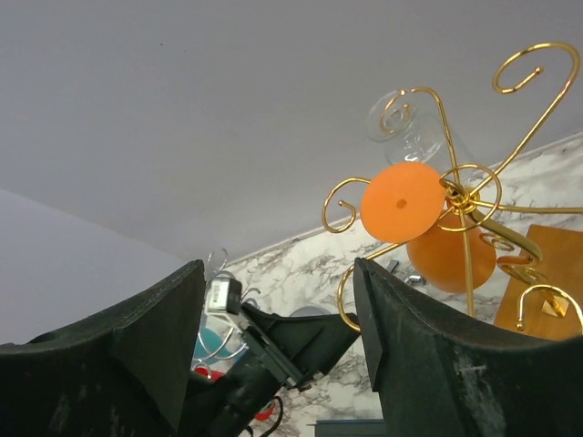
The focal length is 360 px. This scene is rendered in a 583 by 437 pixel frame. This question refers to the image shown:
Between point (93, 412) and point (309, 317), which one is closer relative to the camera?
point (93, 412)

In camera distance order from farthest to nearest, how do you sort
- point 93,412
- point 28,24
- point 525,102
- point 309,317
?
point 525,102
point 28,24
point 309,317
point 93,412

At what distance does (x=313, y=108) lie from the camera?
56.0 cm

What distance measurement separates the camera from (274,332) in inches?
14.23

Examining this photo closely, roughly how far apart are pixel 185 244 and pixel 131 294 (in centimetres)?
18.5

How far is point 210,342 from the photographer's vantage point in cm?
74.0

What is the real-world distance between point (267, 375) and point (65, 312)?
0.650 meters

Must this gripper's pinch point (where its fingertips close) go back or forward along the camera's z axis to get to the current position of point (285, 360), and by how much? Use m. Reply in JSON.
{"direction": "forward", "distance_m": 0.195}

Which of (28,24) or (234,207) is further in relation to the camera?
(234,207)

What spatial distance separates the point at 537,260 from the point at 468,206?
101mm

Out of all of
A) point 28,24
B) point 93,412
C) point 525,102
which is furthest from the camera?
point 525,102

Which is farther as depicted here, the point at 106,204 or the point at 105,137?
the point at 106,204

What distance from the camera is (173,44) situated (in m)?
0.480

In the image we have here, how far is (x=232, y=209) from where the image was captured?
821 millimetres

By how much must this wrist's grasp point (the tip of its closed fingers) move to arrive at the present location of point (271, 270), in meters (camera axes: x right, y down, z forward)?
(-0.051, 0.106, 0.750)

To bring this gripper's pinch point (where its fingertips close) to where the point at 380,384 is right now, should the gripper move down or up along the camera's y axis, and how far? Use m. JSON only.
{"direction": "down", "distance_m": 0.033}

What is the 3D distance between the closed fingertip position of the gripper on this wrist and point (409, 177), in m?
0.192

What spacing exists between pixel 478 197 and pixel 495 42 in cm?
29.6

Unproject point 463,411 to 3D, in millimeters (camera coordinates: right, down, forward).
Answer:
(29, 32, 60)

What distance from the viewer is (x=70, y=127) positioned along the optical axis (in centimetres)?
62.0

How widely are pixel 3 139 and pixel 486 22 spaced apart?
2.652 feet

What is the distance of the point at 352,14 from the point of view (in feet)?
1.412

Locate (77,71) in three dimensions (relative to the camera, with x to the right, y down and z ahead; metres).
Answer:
(-0.320, -0.221, 0.521)

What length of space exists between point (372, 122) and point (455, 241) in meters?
0.137

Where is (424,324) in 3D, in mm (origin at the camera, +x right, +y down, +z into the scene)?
(29, 23, 79)

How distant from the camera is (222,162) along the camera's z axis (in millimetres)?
682

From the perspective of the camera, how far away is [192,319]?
0.132 meters
